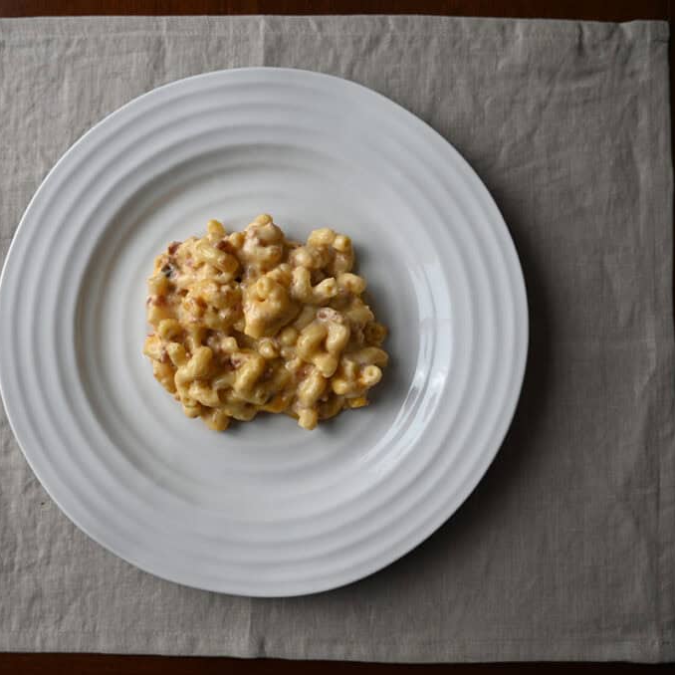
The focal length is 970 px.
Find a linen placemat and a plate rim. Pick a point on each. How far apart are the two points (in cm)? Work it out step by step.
Linen placemat: pixel (554, 457), depth ~ 53.4 cm
Plate rim: pixel (518, 343), depth ~ 51.4 cm
Offset in the image plane ~ 6.7 cm
Depth offset = 53.4 - 51.4 = 2.0 cm
Straight-line distance = sqrt(offset in the image plane**2 + depth offset**2) = sqrt(6.7**2 + 2.0**2) = 7.0 cm
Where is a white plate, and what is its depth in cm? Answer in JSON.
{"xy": [268, 460], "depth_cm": 52.5}
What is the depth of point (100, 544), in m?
0.516
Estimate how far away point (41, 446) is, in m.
0.514
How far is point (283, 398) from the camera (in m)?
0.505
